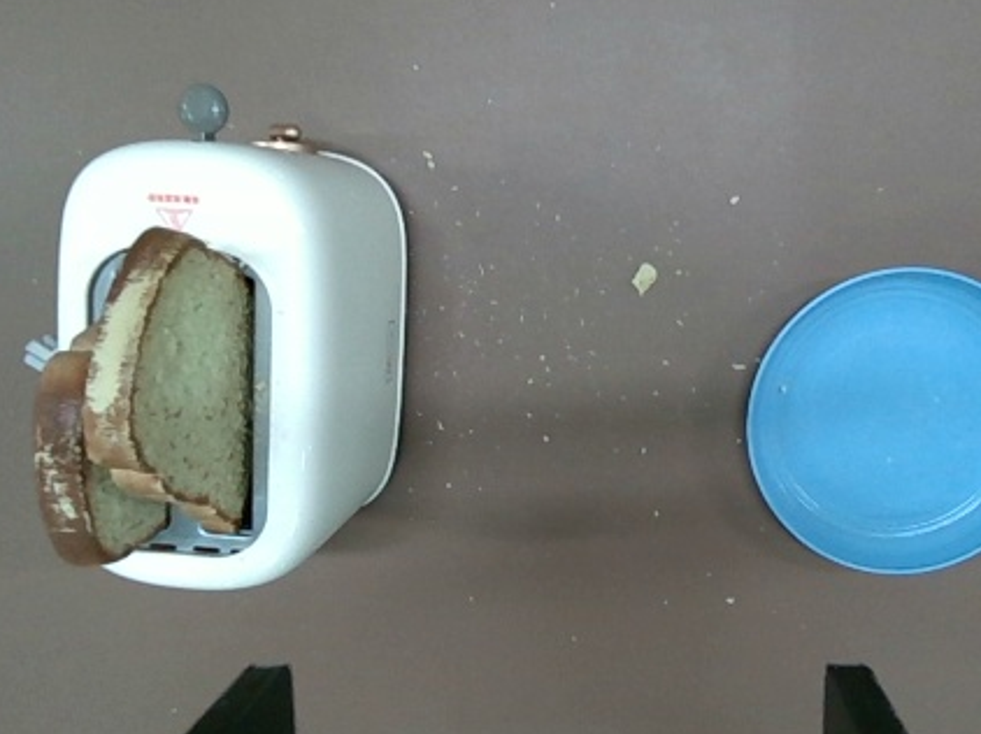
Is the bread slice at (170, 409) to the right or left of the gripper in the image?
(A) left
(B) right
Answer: (A) left
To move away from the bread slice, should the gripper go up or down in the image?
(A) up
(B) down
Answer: (B) down
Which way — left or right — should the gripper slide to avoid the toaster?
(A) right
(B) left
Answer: (A) right
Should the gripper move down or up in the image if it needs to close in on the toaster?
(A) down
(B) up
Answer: (B) up
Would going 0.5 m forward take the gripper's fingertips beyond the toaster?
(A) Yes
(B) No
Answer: (A) Yes
